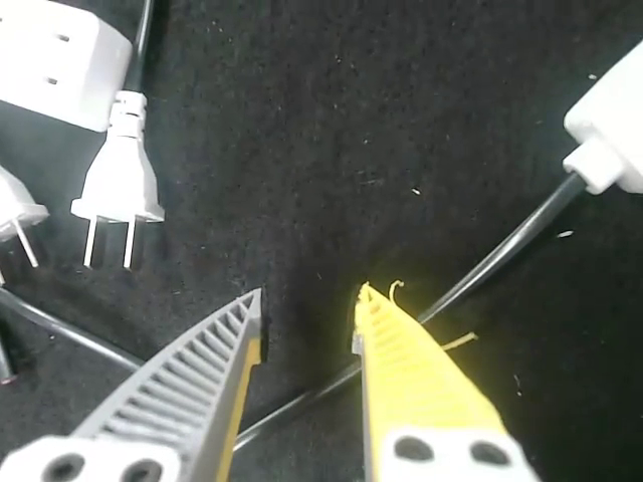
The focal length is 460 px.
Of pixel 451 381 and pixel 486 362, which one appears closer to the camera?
pixel 451 381

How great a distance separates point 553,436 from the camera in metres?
0.120

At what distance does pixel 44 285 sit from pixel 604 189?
0.535 ft

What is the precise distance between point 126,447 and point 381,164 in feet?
0.303

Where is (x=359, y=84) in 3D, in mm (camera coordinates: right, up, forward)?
(14, 42, 130)

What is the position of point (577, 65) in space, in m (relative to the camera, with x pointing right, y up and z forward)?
(0.070, 0.044, 0.121)

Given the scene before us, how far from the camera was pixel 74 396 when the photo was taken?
0.479 ft

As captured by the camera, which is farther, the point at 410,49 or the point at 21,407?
the point at 21,407

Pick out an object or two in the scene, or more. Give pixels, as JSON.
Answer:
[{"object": "cable", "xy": [482, 272]}]

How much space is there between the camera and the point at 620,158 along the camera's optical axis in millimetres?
107

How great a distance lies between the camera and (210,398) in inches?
3.36

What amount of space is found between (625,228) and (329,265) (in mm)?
78

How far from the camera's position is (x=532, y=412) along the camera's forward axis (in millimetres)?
121

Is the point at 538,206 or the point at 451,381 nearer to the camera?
the point at 451,381

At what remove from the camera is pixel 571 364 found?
0.393 feet

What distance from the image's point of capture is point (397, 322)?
10.8 cm

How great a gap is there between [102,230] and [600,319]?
140 millimetres

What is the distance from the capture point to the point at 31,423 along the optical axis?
0.149 m
